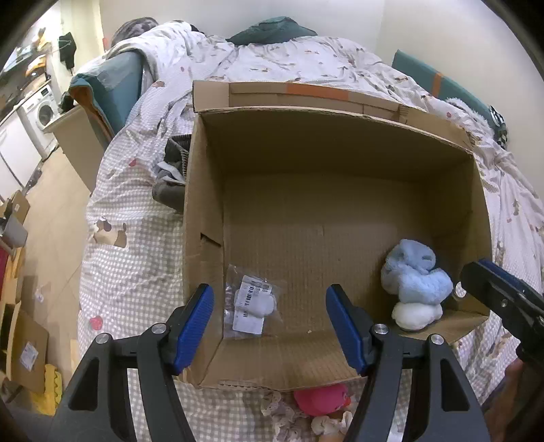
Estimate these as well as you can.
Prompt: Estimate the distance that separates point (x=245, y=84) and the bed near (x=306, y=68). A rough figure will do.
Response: 0.71 m.

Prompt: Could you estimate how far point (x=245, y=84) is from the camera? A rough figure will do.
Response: 0.26 m.

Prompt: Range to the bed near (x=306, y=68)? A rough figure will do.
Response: 0.72 m.

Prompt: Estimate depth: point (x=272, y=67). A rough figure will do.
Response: 0.68 m.

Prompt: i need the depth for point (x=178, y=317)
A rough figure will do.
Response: 0.08 m.

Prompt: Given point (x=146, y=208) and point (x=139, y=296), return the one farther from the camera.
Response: Point (x=146, y=208).

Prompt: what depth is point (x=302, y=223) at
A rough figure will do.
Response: 0.22 m.

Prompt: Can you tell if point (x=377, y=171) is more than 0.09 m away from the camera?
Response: Yes.

